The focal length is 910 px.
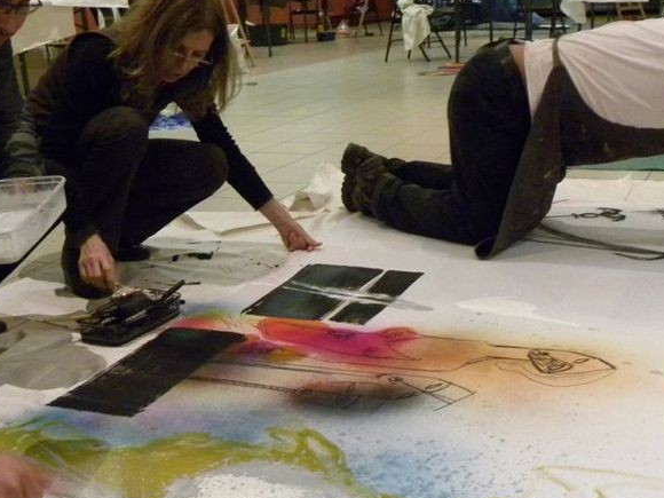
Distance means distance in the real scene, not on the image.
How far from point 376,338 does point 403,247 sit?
655mm

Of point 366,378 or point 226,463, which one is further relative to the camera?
point 366,378

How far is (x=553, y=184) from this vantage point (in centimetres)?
240

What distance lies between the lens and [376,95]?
19.4 feet

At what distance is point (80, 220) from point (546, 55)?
1205 millimetres

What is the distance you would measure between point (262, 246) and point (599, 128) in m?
0.97

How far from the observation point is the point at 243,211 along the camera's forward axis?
308 centimetres

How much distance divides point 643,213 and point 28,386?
1860mm

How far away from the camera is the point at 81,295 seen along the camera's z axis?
228cm

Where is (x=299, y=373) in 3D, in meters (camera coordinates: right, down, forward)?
(-0.06, 0.24, 1.75)

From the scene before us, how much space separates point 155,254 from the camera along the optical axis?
2.60 meters

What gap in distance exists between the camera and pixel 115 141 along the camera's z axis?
7.05ft

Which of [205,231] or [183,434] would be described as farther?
[205,231]

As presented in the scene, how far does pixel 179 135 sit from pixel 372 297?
285 centimetres

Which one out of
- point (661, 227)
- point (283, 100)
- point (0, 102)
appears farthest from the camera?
point (283, 100)

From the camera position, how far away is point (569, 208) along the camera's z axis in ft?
9.30

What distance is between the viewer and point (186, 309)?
7.03ft

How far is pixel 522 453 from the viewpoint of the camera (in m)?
1.42

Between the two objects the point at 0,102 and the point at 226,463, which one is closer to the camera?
the point at 226,463

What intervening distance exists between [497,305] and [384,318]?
10.4 inches

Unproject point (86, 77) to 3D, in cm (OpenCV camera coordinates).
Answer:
(-60, -42, 223)

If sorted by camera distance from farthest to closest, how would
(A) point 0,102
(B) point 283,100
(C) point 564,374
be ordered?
(B) point 283,100 → (A) point 0,102 → (C) point 564,374

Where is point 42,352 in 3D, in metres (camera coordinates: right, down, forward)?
(-0.62, 0.22, 1.94)
